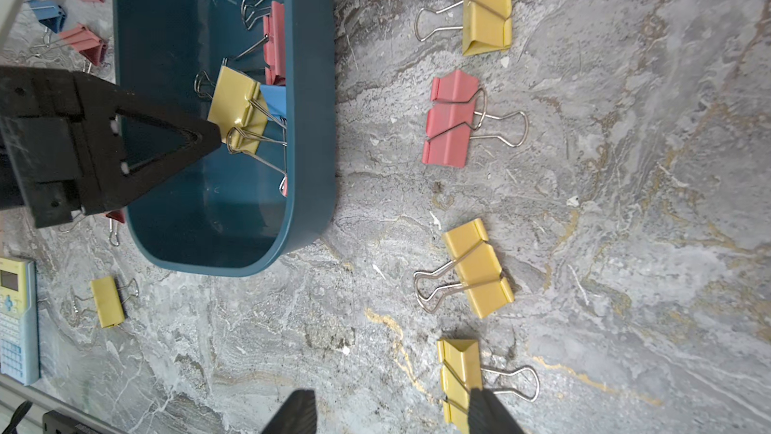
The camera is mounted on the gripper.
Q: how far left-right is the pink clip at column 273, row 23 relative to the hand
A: left 91 millimetres
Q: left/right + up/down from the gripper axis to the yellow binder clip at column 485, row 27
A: right 50 millimetres; up 98 millimetres
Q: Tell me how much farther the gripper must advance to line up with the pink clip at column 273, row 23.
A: 210 millimetres
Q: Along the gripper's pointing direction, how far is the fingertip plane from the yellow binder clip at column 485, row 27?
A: 147 millimetres
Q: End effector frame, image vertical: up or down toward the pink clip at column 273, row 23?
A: up
